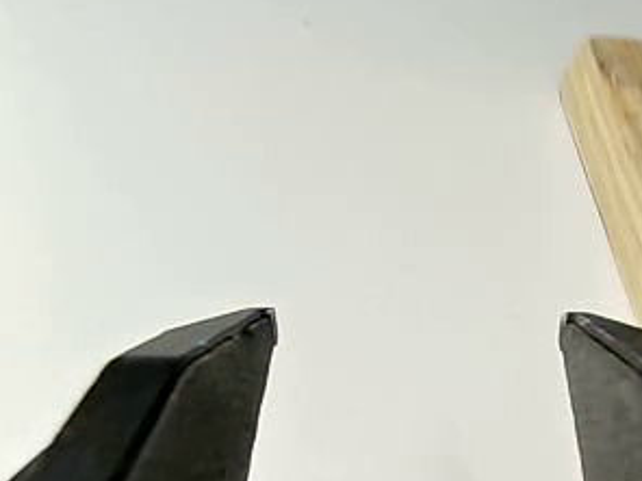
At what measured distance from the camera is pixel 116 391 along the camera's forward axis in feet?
0.239

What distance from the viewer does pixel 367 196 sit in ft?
0.701

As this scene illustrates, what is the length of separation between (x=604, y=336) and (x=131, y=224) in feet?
0.501

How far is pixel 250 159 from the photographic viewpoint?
226mm

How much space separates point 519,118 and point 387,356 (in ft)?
0.416

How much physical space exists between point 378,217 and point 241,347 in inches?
4.74

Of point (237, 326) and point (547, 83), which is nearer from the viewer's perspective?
point (237, 326)

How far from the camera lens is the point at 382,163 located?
0.226 meters

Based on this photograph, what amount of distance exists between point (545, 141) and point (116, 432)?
209 millimetres

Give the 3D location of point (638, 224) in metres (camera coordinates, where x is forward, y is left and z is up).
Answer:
(0.185, -0.095, 0.005)

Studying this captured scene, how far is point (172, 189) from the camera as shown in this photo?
0.702ft

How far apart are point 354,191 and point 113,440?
6.16 inches

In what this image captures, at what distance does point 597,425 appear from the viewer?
0.080m

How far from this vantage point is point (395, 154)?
0.230m

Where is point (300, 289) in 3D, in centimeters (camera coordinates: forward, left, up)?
(18.5, 0.5, -1.4)

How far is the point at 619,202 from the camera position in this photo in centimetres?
19.8

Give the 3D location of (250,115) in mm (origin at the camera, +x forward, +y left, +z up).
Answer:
(242, 23, 43)

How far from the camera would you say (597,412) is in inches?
3.15

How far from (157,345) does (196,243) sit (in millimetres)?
114
